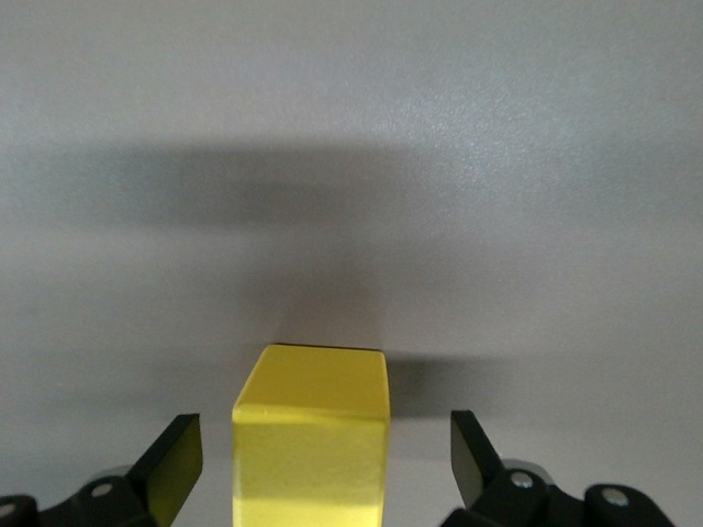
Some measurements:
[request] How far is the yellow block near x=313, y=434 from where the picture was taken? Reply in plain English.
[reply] Seen from the camera, the yellow block near x=313, y=434 lies at a depth of 13.0cm.
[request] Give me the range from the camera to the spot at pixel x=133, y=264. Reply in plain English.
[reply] From the lens, the spot at pixel x=133, y=264 is about 16.7cm away.
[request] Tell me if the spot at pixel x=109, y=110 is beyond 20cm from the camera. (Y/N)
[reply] N
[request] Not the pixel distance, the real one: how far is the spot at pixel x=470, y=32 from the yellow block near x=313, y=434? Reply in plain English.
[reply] A straight line from the spot at pixel x=470, y=32 to the yellow block near x=313, y=434 would be 14.3cm long.
